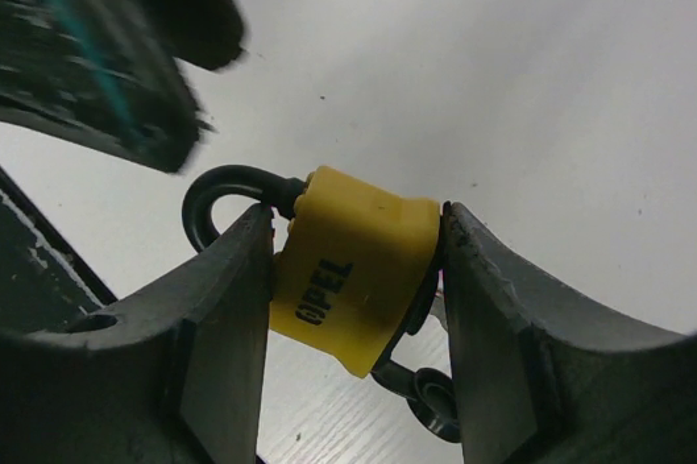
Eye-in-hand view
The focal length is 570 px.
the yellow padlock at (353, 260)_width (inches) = 1.3
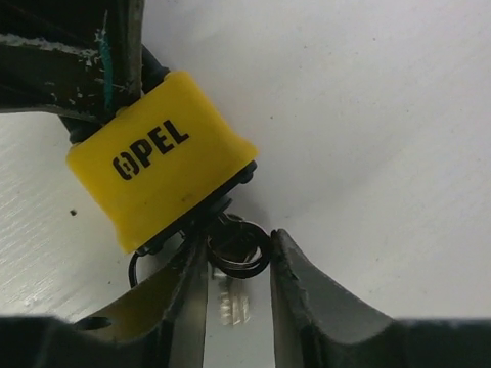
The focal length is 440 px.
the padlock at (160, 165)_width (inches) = 1.6
